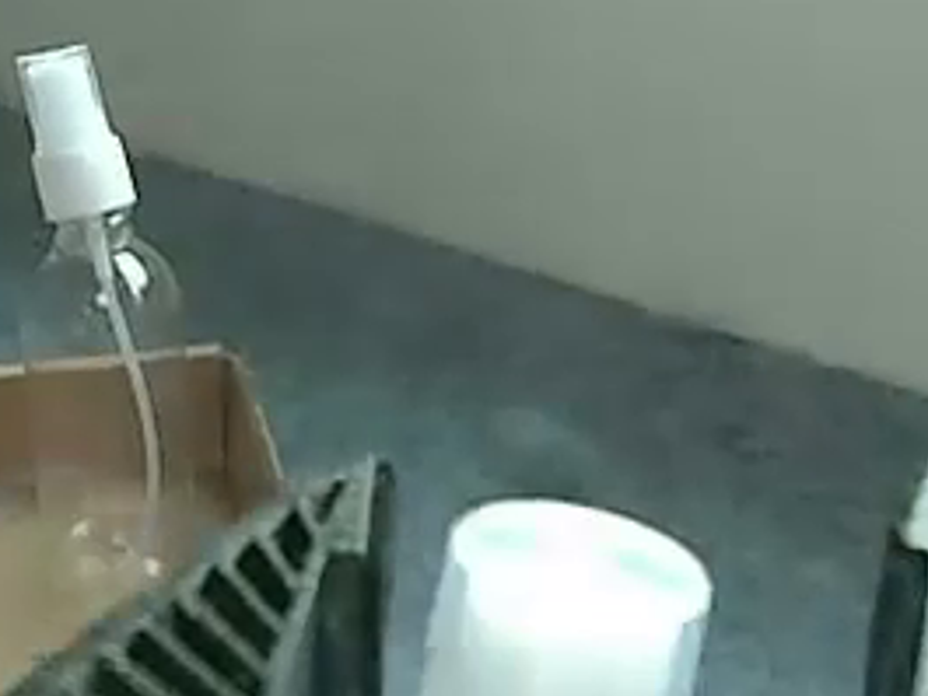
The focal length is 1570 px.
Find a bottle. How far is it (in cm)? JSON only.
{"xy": [103, 313], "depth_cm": 39.8}
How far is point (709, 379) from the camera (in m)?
0.544
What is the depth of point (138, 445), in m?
0.412
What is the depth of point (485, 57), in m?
0.601
